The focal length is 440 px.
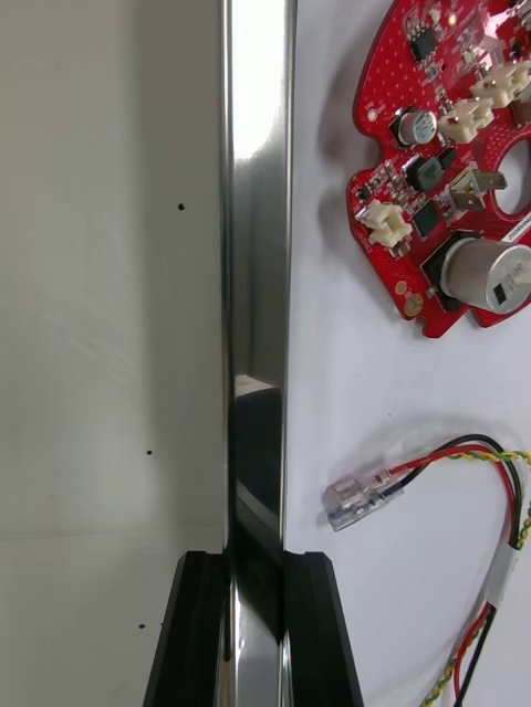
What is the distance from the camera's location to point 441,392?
13.6cm

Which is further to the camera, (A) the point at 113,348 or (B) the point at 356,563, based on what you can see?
(B) the point at 356,563

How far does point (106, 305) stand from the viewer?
0.105 metres

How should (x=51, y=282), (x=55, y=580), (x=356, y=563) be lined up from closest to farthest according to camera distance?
(x=51, y=282) < (x=55, y=580) < (x=356, y=563)

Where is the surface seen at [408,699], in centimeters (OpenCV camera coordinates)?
(6.2, 14.1, 17.5)

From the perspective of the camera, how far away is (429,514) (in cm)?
15.0

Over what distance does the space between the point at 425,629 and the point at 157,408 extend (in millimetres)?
139

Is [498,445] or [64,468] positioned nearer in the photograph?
[64,468]

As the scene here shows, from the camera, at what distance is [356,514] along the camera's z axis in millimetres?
141

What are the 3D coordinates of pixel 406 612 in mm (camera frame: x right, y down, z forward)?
(56, 97, 161)

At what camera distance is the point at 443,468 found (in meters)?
0.145

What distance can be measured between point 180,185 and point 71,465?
0.076 metres

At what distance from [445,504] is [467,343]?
5.9 cm

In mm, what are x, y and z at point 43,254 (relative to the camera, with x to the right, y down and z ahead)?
(-48, -22, 98)

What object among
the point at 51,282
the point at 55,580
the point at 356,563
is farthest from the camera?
the point at 356,563

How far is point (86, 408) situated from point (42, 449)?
0.015 meters

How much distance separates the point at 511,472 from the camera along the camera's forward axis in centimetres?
15.6

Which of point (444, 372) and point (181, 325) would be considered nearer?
point (181, 325)

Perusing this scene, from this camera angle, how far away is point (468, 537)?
15.8 centimetres

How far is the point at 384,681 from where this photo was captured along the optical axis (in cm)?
16.8

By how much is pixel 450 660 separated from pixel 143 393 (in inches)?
6.73

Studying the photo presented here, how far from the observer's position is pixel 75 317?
104 millimetres
